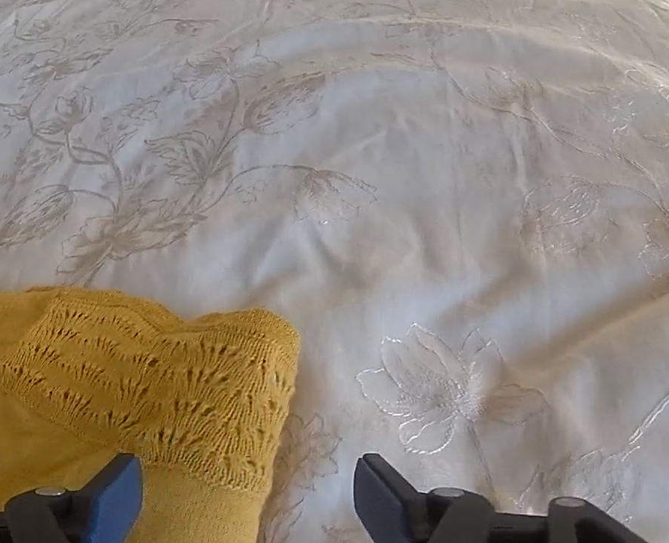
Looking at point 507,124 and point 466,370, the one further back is point 507,124.
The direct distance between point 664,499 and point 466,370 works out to 97 millimetres.
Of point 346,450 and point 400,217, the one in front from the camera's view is point 346,450.
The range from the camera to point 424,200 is 278 millimetres.
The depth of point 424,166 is 292 millimetres.
